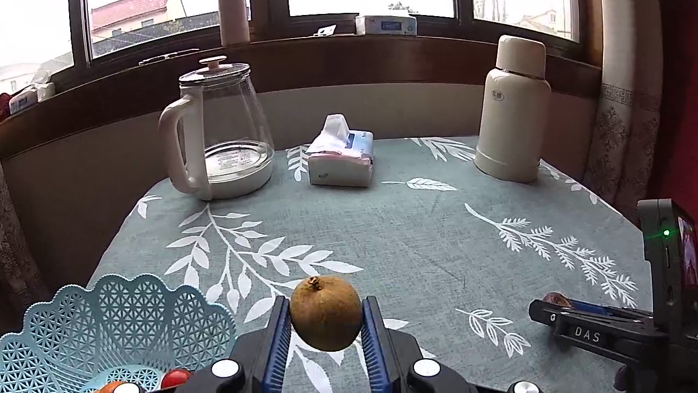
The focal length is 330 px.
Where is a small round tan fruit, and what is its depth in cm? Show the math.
Location: (325, 304)
Edge pixels: (326, 276), (326, 351)
Span in the image = 351 - 276 = 75 px
True span ≈ 2.7 cm
Depth = focal length × true span / span in the image = 330 × 2.7 / 75 = 11.9 cm
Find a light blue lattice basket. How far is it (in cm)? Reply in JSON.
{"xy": [134, 328], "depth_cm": 24.4}
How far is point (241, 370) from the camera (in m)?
0.08
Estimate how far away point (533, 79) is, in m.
0.41
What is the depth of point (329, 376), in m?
0.23
